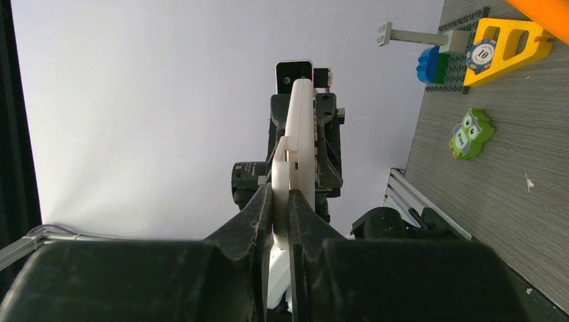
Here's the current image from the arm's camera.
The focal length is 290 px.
[request] Length of the green owl at (x=473, y=132) (longest side)?
[a] 13.6 cm
[b] 7.1 cm
[reply] b
